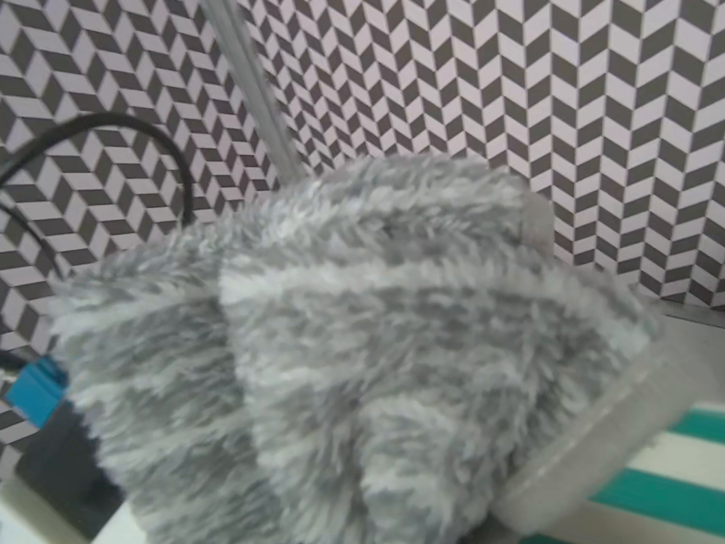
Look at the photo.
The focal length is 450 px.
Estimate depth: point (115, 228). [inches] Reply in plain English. Measured from the camera, point (115, 228) is 20.2 inches away.
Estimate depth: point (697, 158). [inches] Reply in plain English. Measured from the camera, point (697, 158) is 15.3 inches away.
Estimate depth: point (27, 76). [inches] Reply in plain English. Measured from the camera, point (27, 76) is 16.2 inches away.
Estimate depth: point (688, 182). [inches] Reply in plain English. Measured from the camera, point (688, 182) is 16.0 inches away.
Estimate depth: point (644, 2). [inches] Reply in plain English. Measured from the camera, point (644, 2) is 13.2 inches away.
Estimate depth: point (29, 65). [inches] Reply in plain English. Measured from the camera, point (29, 65) is 16.1 inches away.
